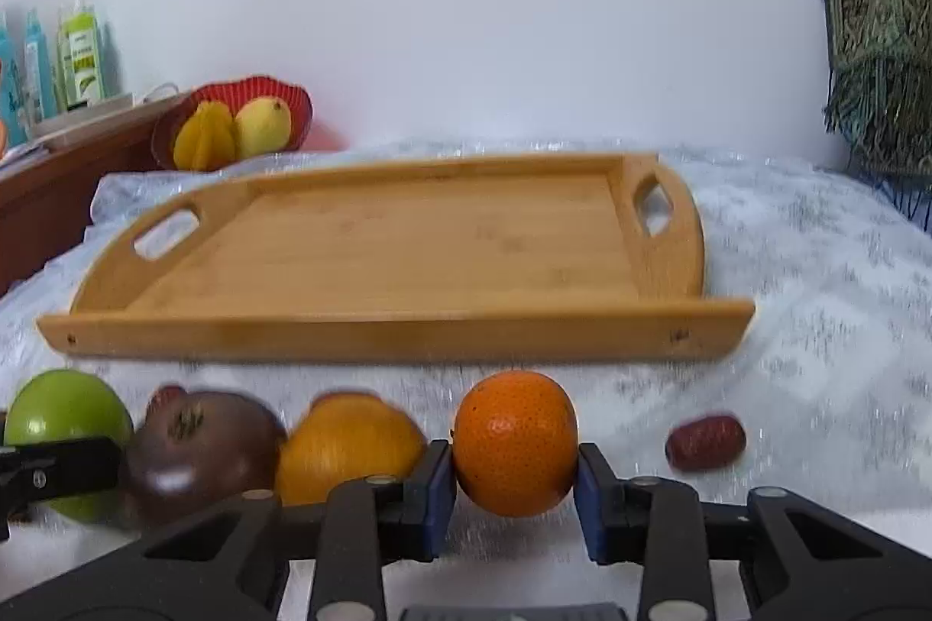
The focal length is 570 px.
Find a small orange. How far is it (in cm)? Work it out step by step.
Pixel: (514, 427)
Opposite edges: (514, 370), (514, 516)
Size in the image = 516 - 370 = 146 px
Actual size ~ 3.4 cm
Depth = focal length * actual size / size in the image = 570 * 3.4 / 146 = 13.3 cm
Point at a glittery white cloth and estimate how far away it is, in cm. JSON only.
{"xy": [884, 382], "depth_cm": 21.5}
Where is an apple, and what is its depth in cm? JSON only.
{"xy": [60, 402], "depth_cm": 15.7}
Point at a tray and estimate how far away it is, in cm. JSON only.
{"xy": [484, 257], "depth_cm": 31.3}
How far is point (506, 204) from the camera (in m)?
0.39
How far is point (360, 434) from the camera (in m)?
0.15
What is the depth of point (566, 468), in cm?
12.3
